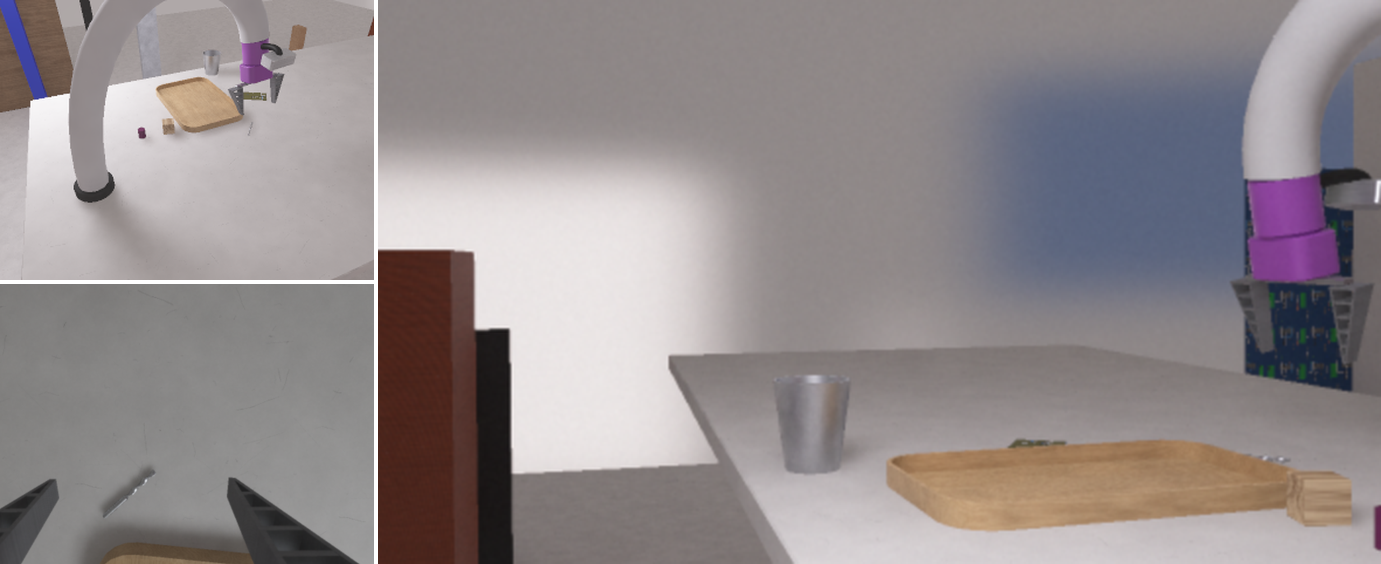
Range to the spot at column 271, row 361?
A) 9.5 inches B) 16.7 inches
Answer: A) 9.5 inches
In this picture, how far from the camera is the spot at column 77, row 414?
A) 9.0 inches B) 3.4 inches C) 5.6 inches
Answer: A) 9.0 inches
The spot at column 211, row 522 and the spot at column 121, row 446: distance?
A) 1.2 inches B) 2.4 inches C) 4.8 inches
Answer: C) 4.8 inches
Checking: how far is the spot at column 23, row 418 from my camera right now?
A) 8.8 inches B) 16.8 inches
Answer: A) 8.8 inches
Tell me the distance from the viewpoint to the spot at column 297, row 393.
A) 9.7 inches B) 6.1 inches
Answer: A) 9.7 inches
